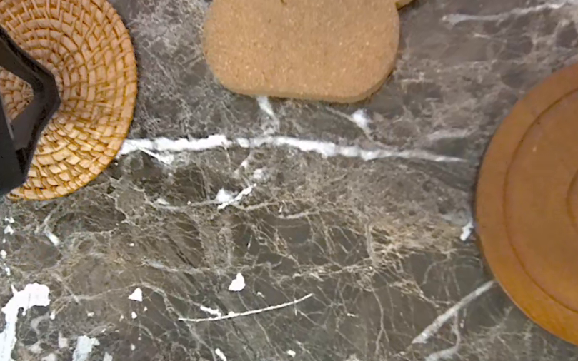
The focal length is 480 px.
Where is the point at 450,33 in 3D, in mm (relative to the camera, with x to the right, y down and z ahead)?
(70, -57, 220)

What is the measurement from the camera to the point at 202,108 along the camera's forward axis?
0.240 meters

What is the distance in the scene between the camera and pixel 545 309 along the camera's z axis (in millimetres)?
182

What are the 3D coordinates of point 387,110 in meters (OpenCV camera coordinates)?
(0.044, -0.027, 0.220)

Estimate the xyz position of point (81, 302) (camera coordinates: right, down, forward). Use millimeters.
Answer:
(-104, 59, 238)

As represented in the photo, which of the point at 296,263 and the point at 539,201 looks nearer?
the point at 539,201

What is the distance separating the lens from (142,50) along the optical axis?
253 mm

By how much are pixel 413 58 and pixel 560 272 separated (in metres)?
0.105

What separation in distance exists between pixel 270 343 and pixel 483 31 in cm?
15.8

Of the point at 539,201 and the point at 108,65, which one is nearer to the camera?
the point at 539,201

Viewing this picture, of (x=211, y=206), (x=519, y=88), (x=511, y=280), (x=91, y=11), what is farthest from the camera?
(x=91, y=11)

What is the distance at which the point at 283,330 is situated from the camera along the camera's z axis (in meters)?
0.213

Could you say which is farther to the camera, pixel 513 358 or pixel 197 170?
pixel 197 170

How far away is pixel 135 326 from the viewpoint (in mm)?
229

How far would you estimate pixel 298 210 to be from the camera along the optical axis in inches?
8.69

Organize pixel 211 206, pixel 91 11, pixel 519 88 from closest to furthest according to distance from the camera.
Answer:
pixel 519 88 → pixel 211 206 → pixel 91 11

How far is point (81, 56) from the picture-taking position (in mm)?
255

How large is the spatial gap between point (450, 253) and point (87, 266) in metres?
0.175

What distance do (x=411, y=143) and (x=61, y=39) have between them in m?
0.180

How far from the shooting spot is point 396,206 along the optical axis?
0.693ft

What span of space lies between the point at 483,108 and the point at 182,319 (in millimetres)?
162

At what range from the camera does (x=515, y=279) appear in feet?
0.610

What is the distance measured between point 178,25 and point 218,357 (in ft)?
0.499
